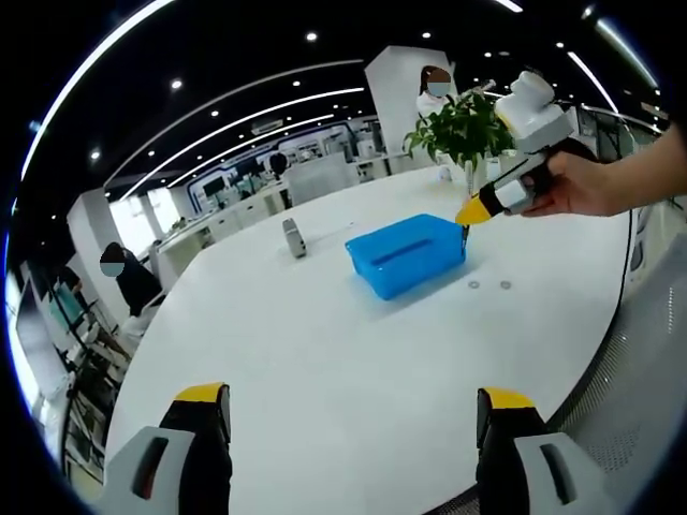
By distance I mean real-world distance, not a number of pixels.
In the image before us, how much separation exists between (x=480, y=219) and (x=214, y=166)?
600.7cm

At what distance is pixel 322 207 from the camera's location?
87.9cm

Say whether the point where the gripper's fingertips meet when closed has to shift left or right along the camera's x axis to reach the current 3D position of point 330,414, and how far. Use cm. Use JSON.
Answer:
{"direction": "left", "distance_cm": 2.8}

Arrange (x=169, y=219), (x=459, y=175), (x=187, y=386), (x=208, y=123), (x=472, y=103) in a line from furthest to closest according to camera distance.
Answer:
(x=169, y=219)
(x=208, y=123)
(x=459, y=175)
(x=472, y=103)
(x=187, y=386)

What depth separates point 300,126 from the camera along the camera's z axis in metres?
4.349

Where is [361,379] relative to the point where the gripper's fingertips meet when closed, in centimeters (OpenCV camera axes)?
(0.2, 4.4, 10.0)

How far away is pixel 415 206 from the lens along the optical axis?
2.017 feet

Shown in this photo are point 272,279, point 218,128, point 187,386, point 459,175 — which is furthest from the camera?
point 218,128

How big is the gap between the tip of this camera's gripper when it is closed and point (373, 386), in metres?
0.102

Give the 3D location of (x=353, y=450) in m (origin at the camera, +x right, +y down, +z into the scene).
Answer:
(-0.001, 0.146, 0.153)

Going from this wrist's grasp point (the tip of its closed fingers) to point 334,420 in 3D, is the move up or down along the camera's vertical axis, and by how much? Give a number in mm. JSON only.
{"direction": "down", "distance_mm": 74}

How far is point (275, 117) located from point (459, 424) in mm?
5720

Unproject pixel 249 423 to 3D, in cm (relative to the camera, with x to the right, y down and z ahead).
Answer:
(-11.5, 15.8, 19.0)

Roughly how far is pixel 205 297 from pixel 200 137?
4.746 metres

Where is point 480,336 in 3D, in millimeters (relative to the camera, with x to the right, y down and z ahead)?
(137, 63, 216)

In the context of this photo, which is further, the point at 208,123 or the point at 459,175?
the point at 208,123

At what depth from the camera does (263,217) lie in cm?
238.6

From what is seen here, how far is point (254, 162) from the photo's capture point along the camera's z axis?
4473 millimetres

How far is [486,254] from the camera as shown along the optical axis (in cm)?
33.5

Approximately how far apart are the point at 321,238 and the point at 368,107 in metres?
5.558

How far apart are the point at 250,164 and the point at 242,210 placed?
3158 mm

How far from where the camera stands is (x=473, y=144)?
0.551 metres

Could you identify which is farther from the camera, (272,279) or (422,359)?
(272,279)

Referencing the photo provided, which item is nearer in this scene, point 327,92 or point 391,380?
point 391,380

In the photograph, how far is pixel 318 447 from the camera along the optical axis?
0.523 feet

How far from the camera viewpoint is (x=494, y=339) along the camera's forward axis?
20.5cm

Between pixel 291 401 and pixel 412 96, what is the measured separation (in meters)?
3.511
